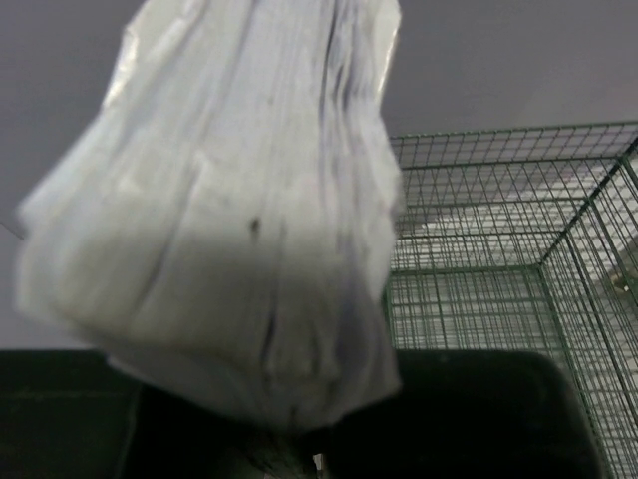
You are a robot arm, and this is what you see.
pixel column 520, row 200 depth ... 0.453 m.
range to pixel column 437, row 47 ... 0.349 m.
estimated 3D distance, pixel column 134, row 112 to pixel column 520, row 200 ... 0.473 m.
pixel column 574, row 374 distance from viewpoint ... 0.444 m.
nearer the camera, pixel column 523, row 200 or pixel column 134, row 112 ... Pixel column 134, row 112.
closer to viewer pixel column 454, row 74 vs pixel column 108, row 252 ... Pixel column 108, row 252.
